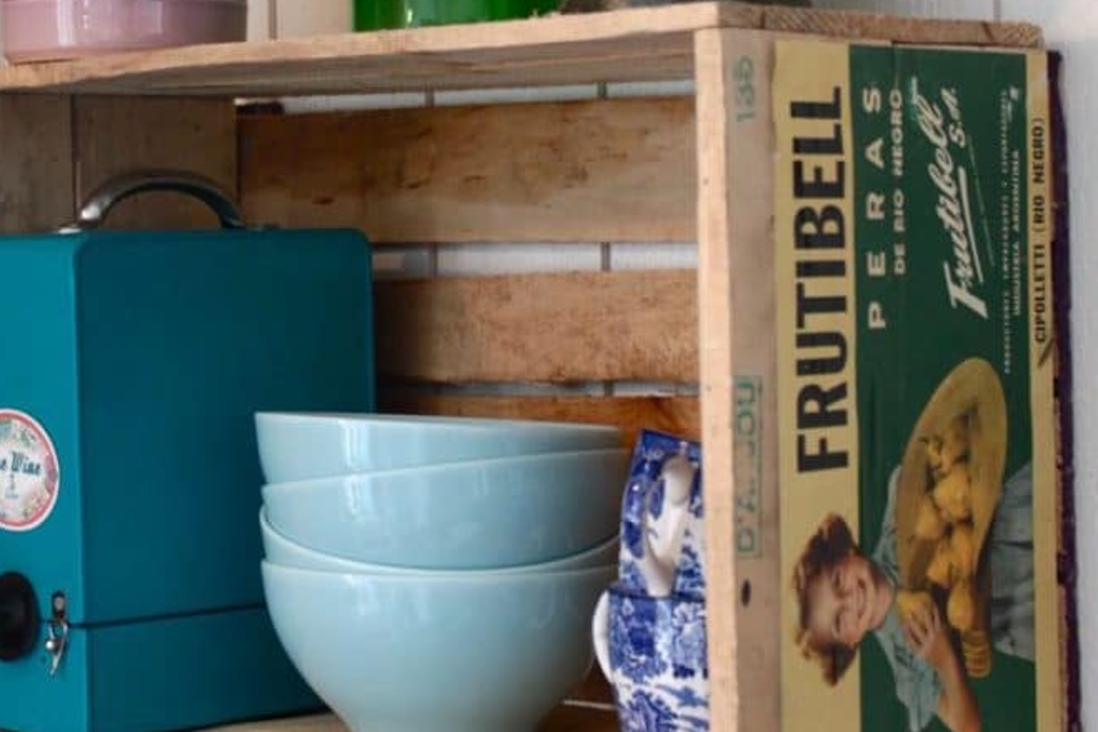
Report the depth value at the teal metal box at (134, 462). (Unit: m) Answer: about 1.689 m
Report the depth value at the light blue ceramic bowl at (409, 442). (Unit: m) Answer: about 1.589 m
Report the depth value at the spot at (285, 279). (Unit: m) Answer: about 1.751 m
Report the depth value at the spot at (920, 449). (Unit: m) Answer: about 1.510 m
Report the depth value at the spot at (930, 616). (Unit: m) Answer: about 1.507 m
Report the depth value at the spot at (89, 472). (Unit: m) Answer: about 1.672 m
